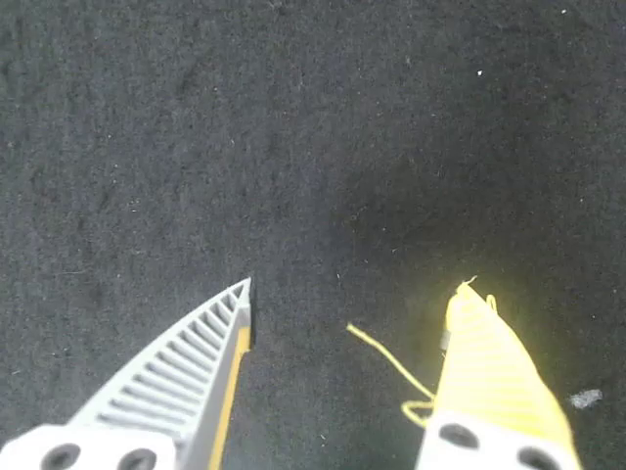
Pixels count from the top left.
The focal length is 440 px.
<question>Using depth, how far is the point at (480, 376) from the point at (31, 446) (inches)? Number only.</question>
<answer>3.3</answer>
<question>Report the depth value at the point at (280, 181). Use inches. Number only.</question>
<answer>7.7</answer>
<question>Distance of the point at (184, 338) from the lens (inches)? Number only.</question>
<answer>4.1</answer>
<question>How far off is the point at (524, 325) from whoever took this picture (inches)? Number only.</question>
<answer>7.7</answer>
<question>What's the as-the-crow-flies distance from the point at (537, 38) to the point at (184, 338) (inches)? Number only.</question>
<answer>7.7</answer>
<question>For this image, determine the depth of the point at (537, 38). Use inches. Number only.</question>
<answer>7.8</answer>
